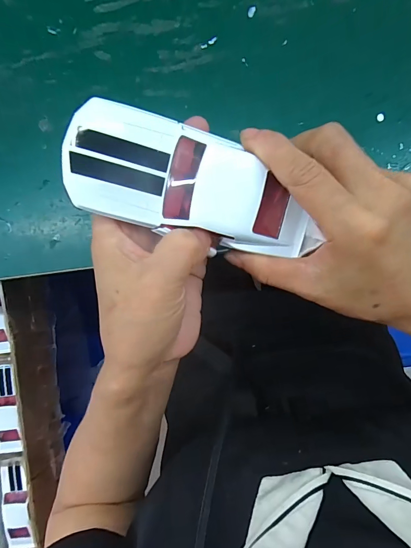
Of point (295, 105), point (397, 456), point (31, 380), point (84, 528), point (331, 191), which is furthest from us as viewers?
point (31, 380)

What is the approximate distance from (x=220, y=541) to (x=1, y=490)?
497 millimetres

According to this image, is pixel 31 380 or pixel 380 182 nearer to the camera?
pixel 380 182

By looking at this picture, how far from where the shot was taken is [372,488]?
0.169 meters

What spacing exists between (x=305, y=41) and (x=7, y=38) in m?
0.266

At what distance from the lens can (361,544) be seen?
156 mm

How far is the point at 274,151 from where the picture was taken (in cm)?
15.2

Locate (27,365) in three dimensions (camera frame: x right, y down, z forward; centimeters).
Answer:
(-26.2, 13.4, 47.6)

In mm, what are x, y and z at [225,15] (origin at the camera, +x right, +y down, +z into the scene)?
(17, -222, 278)

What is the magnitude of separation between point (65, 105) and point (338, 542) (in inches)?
14.37

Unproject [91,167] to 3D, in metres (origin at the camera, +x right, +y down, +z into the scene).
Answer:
(-0.052, -0.049, 0.148)

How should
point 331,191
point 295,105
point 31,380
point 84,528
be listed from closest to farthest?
point 331,191
point 84,528
point 295,105
point 31,380

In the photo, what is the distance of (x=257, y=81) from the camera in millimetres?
278

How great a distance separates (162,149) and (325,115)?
18.6cm

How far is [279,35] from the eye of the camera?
0.274 meters

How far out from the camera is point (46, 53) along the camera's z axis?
0.293 m

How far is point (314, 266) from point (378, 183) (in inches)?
1.98

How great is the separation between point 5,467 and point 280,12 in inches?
26.32

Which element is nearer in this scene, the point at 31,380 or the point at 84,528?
the point at 84,528

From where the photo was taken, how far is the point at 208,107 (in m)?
0.280

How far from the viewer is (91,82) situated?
0.287 meters

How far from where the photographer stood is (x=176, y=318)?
154 mm
